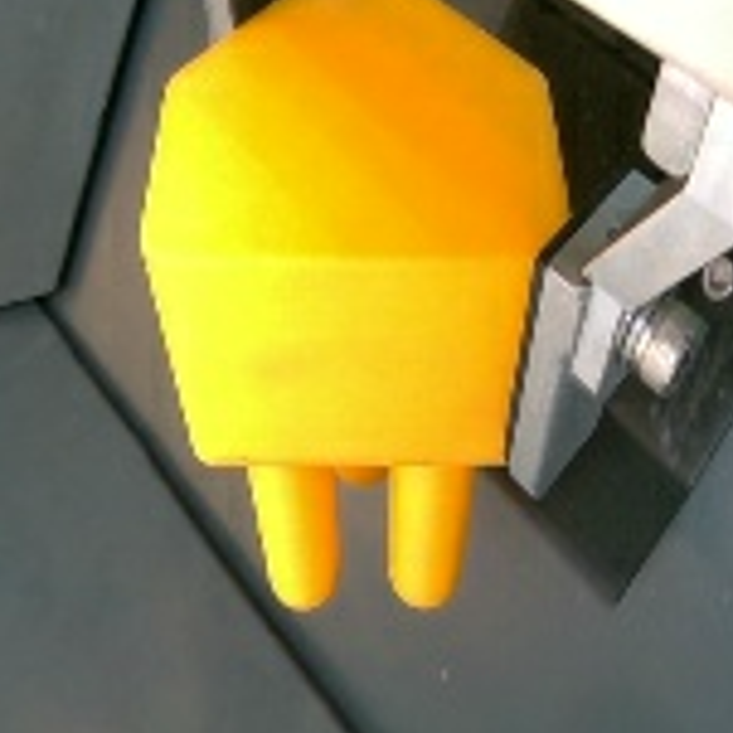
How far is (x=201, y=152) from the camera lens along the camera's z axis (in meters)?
0.125

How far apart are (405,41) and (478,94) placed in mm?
17

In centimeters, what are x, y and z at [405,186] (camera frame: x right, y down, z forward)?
(0.6, -2.1, 12.0)

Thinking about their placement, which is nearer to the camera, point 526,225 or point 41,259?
point 526,225

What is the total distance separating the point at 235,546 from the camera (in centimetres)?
35.4

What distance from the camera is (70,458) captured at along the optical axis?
0.375 m

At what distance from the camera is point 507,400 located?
0.429ft

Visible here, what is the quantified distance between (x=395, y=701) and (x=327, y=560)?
0.147 metres

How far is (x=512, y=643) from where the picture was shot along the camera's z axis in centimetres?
28.1

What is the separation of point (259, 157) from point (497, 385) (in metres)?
0.048

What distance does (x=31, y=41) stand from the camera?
1.190 feet

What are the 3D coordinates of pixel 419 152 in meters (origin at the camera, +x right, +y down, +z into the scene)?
(0.009, -0.026, 0.124)

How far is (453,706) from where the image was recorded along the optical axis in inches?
11.64

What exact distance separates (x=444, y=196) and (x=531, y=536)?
0.580 ft

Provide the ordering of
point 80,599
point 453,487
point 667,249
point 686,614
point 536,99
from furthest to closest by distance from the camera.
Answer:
1. point 80,599
2. point 686,614
3. point 453,487
4. point 536,99
5. point 667,249

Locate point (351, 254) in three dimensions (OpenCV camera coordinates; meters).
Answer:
(-0.002, -0.012, 0.114)

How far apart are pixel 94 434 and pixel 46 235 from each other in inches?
3.25

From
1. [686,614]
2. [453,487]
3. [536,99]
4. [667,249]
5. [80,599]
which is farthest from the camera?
[80,599]

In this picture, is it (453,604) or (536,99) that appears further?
(453,604)

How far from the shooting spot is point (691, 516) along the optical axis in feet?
0.807

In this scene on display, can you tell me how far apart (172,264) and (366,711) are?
0.238 metres

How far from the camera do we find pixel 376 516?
31.1 cm

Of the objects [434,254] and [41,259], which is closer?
[434,254]
